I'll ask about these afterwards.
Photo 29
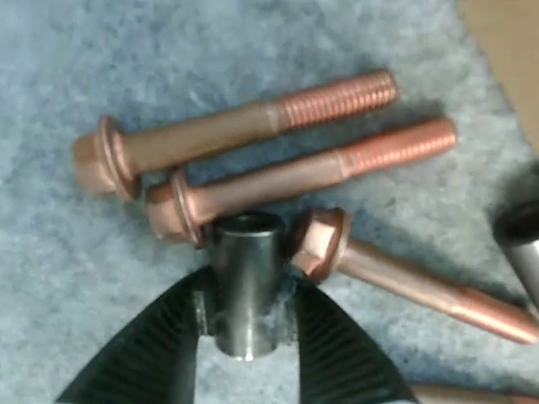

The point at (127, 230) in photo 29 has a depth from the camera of 11.2 centimeters.
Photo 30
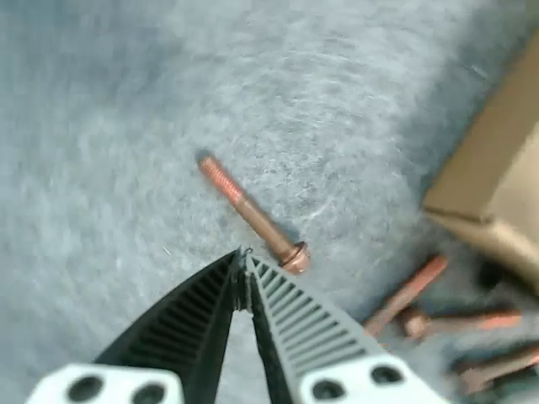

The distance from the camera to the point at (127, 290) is 19.8 centimeters.
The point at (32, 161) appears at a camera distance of 18.8 centimeters.
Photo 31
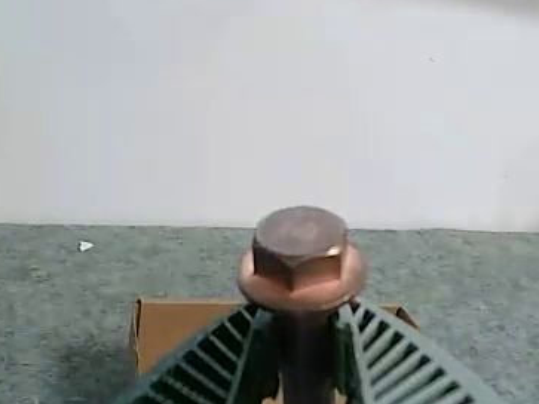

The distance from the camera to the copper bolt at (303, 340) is 12.1 centimeters.
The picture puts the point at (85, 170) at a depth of 49.5 centimeters.
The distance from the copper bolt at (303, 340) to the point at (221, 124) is 39.7 centimeters.
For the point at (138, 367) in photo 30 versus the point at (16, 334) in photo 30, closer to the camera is the point at (138, 367) in photo 30.
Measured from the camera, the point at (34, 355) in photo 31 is 37.8 centimeters away.
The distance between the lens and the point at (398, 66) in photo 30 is 20.0 centimeters.
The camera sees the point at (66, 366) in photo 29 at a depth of 12.5 centimeters.
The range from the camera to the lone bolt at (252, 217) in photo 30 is 19.7 centimeters.
